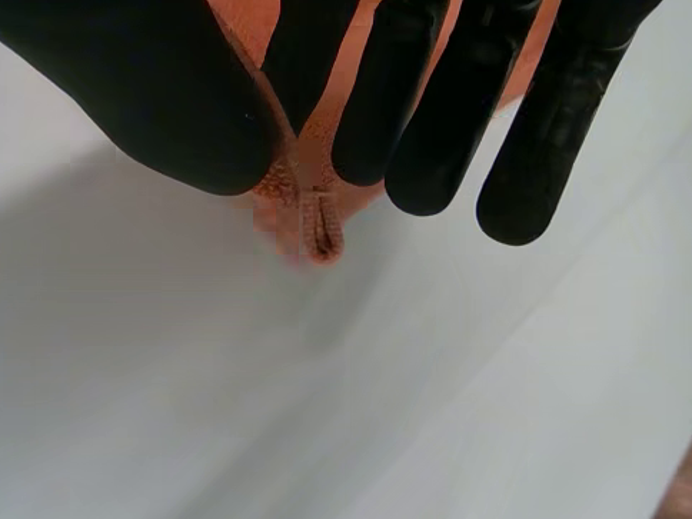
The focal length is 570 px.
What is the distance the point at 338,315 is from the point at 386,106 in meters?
0.093

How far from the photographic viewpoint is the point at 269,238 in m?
0.203

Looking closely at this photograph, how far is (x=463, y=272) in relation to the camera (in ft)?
0.811

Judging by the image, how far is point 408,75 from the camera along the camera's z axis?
13.9 centimetres

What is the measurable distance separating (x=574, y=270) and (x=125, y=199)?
0.220m

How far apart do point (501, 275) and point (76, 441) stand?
0.598 ft

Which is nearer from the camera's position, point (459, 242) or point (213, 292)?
point (213, 292)

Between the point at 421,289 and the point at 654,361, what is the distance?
0.528 ft

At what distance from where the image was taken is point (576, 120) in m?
0.114

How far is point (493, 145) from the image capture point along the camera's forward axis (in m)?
0.288

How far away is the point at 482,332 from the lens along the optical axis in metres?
0.245

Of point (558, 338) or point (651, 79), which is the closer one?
point (558, 338)

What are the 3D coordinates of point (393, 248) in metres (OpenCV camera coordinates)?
(0.019, -0.005, 0.229)

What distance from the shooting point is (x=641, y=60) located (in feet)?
1.351

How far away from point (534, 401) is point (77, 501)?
183mm

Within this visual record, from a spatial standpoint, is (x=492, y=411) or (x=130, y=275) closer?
(x=130, y=275)

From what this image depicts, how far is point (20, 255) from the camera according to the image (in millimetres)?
166

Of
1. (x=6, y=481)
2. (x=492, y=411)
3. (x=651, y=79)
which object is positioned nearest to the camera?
(x=6, y=481)

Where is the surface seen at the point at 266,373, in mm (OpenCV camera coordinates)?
(-27, 39, 194)

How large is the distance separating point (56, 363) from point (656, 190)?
35.8cm

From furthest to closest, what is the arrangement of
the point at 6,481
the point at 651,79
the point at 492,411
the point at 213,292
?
the point at 651,79, the point at 492,411, the point at 213,292, the point at 6,481

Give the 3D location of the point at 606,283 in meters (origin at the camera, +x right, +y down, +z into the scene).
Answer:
(0.140, 0.013, 0.304)

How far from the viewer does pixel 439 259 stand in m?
0.241
